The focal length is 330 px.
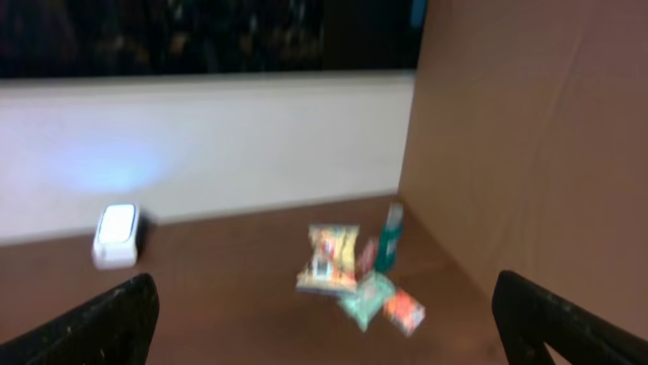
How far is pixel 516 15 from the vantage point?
59.5 cm

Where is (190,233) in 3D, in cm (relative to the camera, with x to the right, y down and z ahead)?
(-34.7, 14.1, 87.6)

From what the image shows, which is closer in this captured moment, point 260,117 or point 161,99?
point 161,99

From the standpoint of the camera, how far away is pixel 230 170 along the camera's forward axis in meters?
0.889

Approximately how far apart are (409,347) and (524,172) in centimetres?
40.5

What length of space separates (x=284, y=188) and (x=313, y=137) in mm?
176

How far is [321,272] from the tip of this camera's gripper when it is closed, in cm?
66.4

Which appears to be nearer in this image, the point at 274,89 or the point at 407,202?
the point at 274,89

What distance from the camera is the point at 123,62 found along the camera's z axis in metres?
0.705

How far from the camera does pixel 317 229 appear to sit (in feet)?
2.901

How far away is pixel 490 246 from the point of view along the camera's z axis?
0.733 metres

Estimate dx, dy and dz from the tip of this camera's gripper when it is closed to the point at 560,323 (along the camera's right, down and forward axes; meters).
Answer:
(0.050, -0.005, -0.027)

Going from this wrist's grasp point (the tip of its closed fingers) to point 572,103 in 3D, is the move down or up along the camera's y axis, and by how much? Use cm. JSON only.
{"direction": "up", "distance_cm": 15.9}

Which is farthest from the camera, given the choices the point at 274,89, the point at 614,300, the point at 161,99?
the point at 274,89

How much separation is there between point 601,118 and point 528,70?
0.155 metres

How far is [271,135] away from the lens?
2.856ft

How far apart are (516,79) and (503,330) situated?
0.655 metres

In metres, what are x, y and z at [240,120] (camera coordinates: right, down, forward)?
(-0.202, -0.153, 0.824)

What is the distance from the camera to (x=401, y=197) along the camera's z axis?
1.056 metres

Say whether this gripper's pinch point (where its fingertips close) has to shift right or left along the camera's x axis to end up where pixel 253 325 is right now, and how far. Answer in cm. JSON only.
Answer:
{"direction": "left", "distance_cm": 13.6}

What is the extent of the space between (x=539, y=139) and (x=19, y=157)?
1.070 m

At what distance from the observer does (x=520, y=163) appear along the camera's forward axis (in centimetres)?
63.1

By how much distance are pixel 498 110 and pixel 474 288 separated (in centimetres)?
40.8

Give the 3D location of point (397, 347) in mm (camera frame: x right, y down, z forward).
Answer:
(149, 324, 638)

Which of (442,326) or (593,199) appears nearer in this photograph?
(593,199)

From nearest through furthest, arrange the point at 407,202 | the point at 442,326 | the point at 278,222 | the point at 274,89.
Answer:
1. the point at 442,326
2. the point at 274,89
3. the point at 278,222
4. the point at 407,202

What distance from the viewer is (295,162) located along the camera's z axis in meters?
0.935
